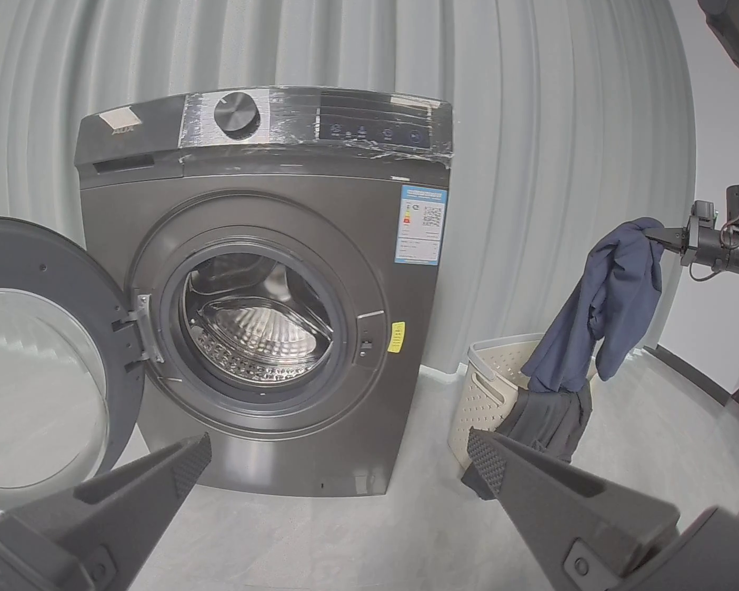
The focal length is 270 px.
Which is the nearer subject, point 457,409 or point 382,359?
point 382,359

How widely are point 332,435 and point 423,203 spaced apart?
1.465 ft

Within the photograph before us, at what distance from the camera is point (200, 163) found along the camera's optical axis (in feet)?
1.007

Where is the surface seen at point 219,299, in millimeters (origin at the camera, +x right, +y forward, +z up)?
(-399, 664, -9)

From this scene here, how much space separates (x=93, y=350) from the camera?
0.907 feet

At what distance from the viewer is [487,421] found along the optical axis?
2.056 ft

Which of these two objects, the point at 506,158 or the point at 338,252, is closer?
the point at 338,252

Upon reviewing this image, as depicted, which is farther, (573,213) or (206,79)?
(573,213)

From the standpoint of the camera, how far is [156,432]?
45.2cm

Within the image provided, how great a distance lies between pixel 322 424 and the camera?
48.8cm

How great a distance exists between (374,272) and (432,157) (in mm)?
181

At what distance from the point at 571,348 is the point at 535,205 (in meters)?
0.782

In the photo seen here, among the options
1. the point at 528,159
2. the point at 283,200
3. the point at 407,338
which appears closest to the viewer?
the point at 283,200

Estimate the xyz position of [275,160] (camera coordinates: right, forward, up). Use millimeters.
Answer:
(-120, 324, 179)

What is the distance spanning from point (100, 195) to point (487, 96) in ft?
3.725

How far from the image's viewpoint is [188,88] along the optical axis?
0.623 meters

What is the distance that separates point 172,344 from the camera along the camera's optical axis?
39.8 centimetres

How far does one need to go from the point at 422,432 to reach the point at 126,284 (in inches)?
35.75

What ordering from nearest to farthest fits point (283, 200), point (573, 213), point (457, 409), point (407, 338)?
point (283, 200)
point (407, 338)
point (457, 409)
point (573, 213)

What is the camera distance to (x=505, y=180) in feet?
3.191

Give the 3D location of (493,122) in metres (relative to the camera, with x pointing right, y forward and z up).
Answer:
(0.451, 0.837, 0.602)

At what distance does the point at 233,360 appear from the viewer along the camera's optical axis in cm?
56.9

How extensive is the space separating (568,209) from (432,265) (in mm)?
1091
